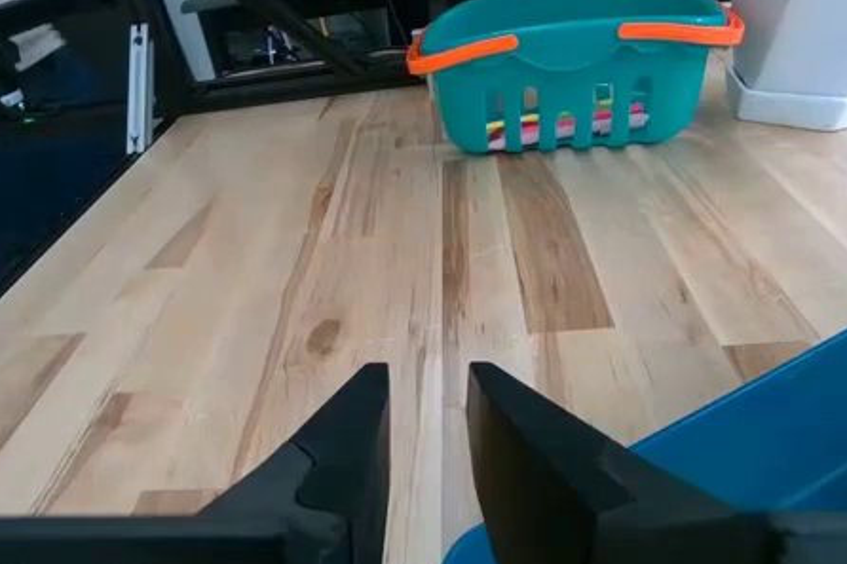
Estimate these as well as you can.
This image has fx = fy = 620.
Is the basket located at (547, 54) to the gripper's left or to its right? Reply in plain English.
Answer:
To bring the tool in line with the basket located at (547, 54), nudge it right.
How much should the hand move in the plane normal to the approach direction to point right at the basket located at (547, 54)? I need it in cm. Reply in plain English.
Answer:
To line the gripper up with the basket located at (547, 54) in its own frame, it should move 11.1 centimeters right and 5.3 centimeters up.
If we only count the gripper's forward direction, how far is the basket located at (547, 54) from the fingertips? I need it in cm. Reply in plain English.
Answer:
Along the tool axis, the basket located at (547, 54) sits beyond the tool tip by 37.4 centimeters.
